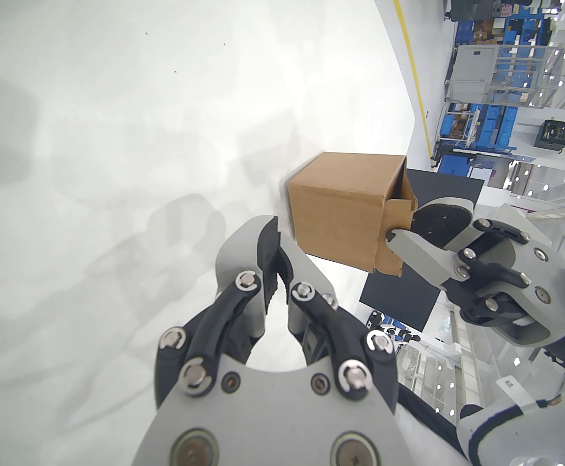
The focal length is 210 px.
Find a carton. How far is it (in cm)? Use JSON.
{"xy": [340, 212], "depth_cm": 17.4}
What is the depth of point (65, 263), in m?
0.091
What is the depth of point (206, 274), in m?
0.158
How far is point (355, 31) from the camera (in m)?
0.209
